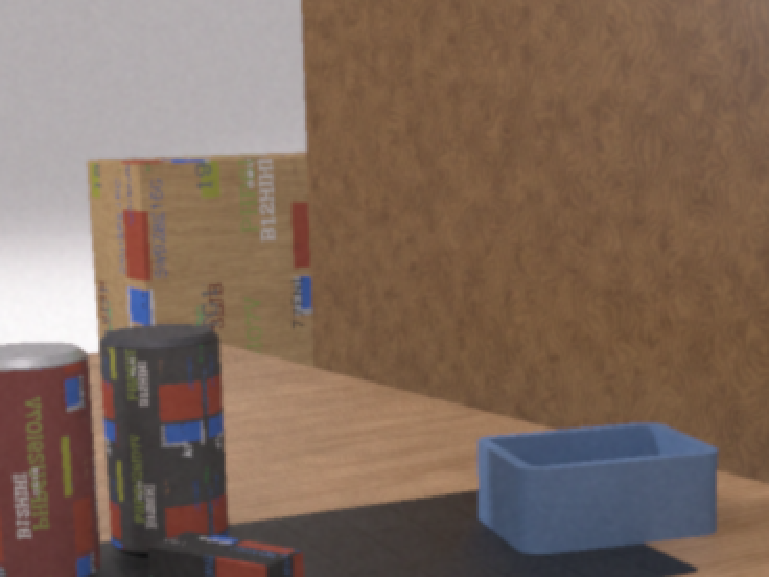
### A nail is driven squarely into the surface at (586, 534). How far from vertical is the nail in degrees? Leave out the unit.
90

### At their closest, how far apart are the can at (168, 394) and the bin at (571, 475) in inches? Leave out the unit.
5.8

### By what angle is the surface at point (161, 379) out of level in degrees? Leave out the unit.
90

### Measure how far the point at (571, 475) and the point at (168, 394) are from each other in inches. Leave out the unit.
8.7

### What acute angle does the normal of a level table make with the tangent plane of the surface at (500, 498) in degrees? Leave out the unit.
0

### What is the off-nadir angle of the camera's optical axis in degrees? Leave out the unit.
83

